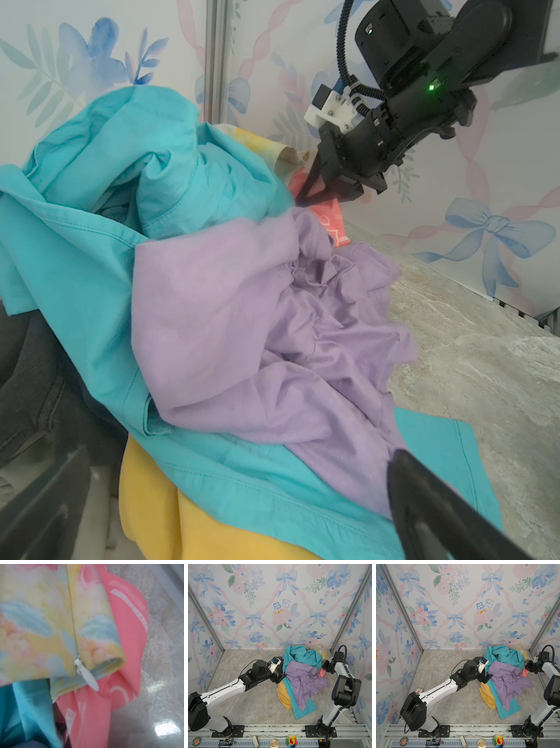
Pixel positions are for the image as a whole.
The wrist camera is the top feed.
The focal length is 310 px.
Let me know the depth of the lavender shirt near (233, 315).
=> 10.1 inches.
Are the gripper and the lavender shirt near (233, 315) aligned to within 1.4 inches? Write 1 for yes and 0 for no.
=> 0
